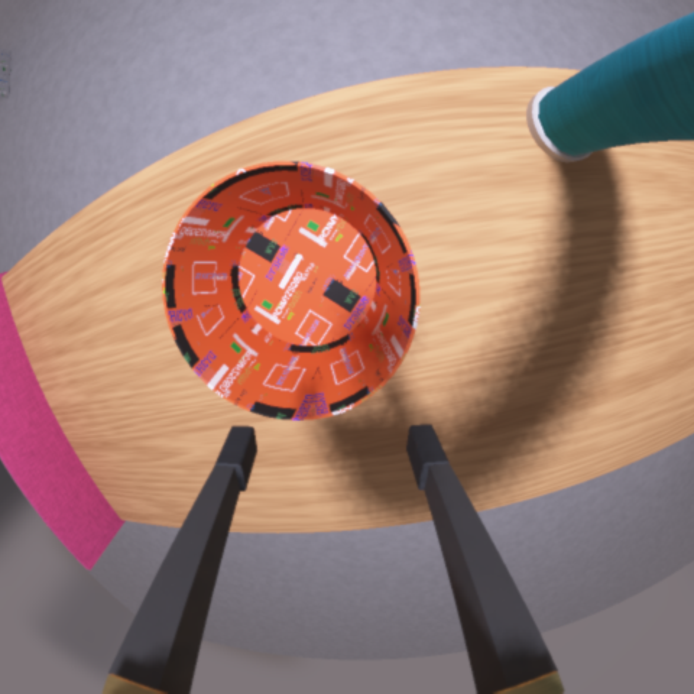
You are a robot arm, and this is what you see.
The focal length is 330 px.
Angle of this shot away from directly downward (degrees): 22
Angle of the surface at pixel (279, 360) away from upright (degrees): 16
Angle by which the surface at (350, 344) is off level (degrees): 74
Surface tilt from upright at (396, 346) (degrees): 16
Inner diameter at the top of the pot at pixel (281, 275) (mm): 216
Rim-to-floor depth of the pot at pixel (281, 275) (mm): 106
